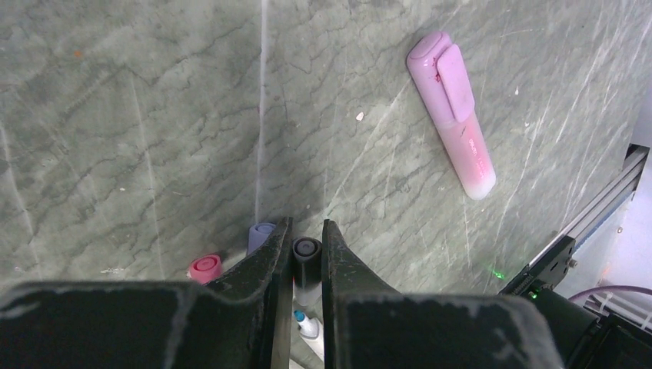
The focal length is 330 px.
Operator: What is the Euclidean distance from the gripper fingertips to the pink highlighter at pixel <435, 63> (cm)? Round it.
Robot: Roughly 9cm
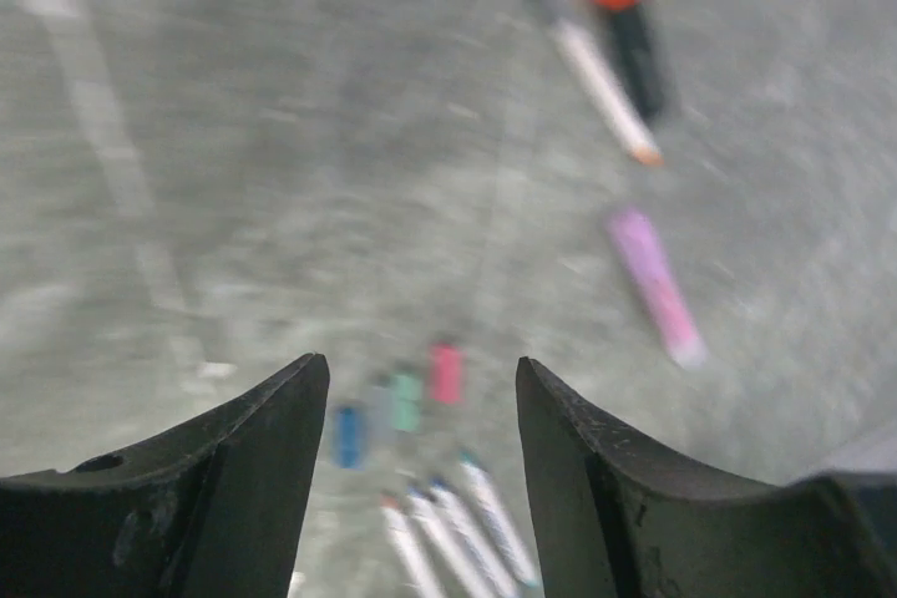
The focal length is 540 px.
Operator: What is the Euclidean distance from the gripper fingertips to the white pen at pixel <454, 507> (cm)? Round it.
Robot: Roughly 20cm
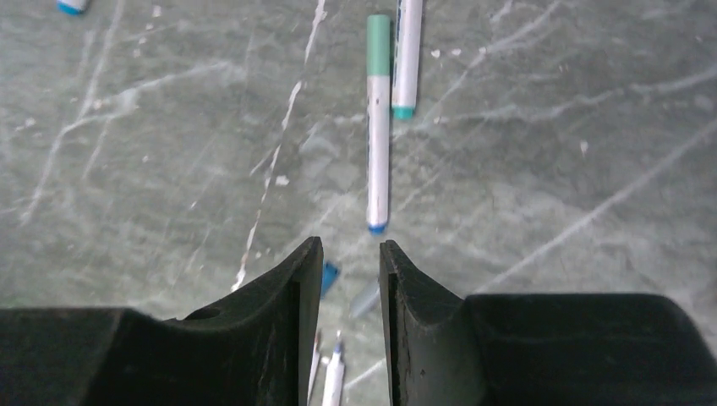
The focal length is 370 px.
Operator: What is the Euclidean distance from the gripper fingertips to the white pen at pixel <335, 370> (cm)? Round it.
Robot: Roughly 16cm
